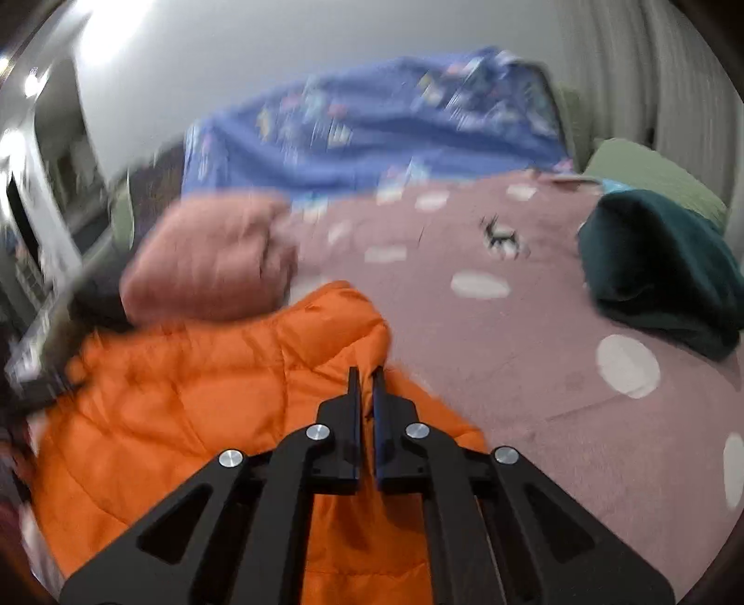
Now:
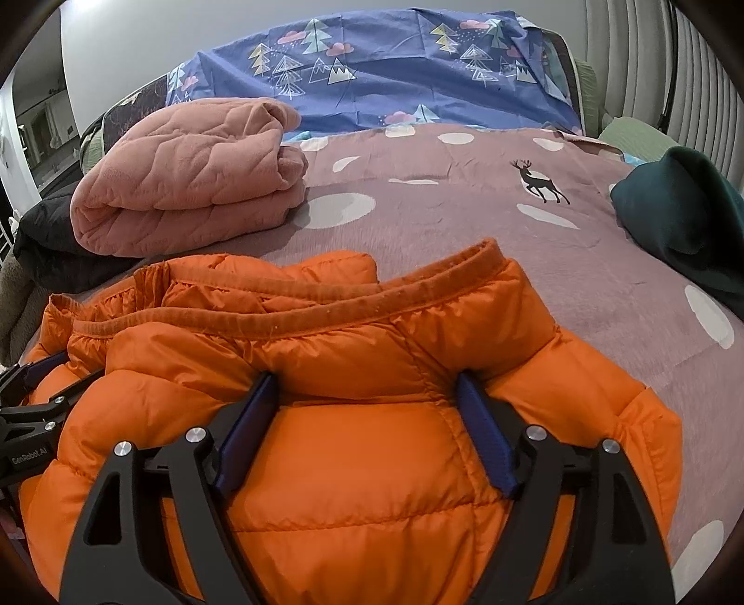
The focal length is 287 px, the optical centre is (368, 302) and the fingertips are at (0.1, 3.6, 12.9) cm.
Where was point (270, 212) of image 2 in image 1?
[261, 301]
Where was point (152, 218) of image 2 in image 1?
[180, 306]
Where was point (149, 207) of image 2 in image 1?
[177, 301]
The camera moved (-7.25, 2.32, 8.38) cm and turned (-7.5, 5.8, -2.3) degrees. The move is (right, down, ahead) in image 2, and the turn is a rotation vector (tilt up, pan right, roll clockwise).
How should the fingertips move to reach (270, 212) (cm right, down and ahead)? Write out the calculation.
Same point in image 1: (261, 301)
Lens distortion: too large to triangulate
Estimated depth ≈ 19.8 cm
Right of the camera ≈ -7.3 cm
Down from the camera ≈ -6.7 cm
From the fingertips = (right, down, depth) - fingertips = (-7.3, -6.7, 19.8) - (0.1, 3.6, 12.9) = (-7.4, -10.3, 6.9) cm
Between the fingers? no
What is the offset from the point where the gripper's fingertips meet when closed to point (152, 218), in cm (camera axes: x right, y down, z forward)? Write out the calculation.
Same point in image 1: (180, 306)
Lens distortion: too large to triangulate
Estimated depth ≈ 17.0 cm
Right of the camera ≈ -16.9 cm
Down from the camera ≈ -6.6 cm
From the fingertips = (right, down, depth) - fingertips = (-16.9, -6.6, 17.0) - (0.1, 3.6, 12.9) = (-17.0, -10.2, 4.1) cm
Between the fingers? no
